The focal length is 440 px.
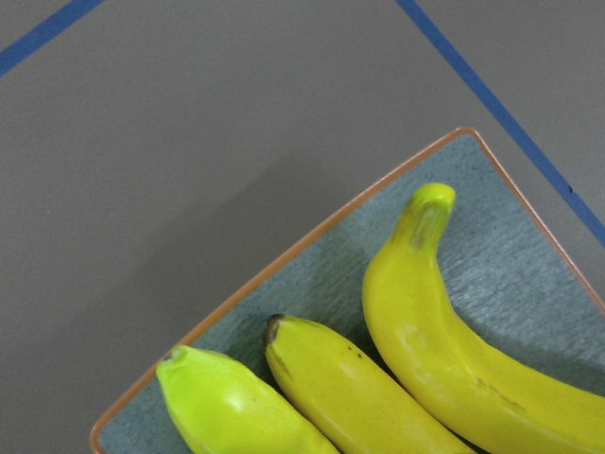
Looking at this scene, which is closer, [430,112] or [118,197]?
[118,197]

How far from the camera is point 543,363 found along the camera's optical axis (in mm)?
224

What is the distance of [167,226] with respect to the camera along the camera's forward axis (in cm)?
23.9

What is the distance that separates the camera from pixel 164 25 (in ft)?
0.805

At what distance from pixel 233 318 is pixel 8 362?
5.12 inches

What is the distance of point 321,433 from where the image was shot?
17.2 cm

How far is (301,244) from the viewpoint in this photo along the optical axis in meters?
0.190

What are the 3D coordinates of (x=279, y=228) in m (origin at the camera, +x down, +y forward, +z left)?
(0.000, 0.249, 0.013)

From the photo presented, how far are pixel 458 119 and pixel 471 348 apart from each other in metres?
0.147

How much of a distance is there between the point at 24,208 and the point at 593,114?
350mm

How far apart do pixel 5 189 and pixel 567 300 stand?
29.0cm

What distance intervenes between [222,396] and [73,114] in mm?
171

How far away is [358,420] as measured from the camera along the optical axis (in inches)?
6.74

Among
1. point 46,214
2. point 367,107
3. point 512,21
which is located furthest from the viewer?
point 512,21

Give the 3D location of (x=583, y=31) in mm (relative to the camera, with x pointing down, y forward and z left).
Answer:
(-133, 293, -189)

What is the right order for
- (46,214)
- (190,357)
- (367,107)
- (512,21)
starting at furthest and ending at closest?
(512,21) → (367,107) → (46,214) → (190,357)

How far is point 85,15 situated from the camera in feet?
0.782

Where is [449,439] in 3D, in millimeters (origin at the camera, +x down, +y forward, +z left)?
(86, 179, -60)

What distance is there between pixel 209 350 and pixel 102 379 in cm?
8.5

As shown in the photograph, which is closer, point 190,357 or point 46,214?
point 190,357

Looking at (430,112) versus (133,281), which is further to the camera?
(430,112)

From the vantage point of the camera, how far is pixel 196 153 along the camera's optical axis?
244 millimetres

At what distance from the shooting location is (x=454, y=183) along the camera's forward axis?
0.205 metres
